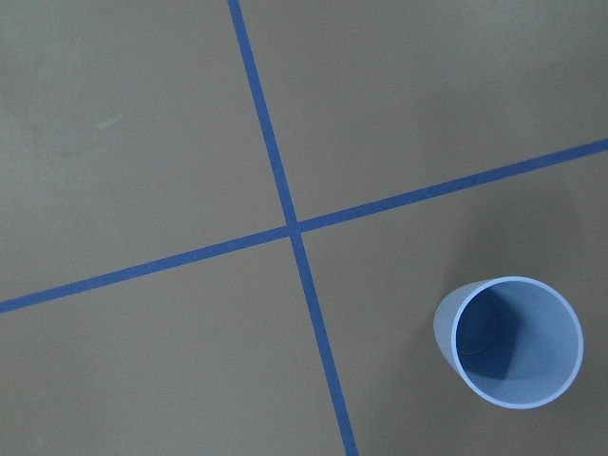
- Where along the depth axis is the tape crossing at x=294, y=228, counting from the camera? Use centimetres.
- 39.5 cm.
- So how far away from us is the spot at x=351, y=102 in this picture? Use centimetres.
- 40.2 cm.
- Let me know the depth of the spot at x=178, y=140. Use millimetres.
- 409 mm.
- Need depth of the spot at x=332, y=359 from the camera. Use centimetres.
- 38.2 cm.
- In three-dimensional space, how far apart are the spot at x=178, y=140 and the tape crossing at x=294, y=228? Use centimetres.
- 13.6 cm.
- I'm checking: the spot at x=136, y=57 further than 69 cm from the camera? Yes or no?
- No.
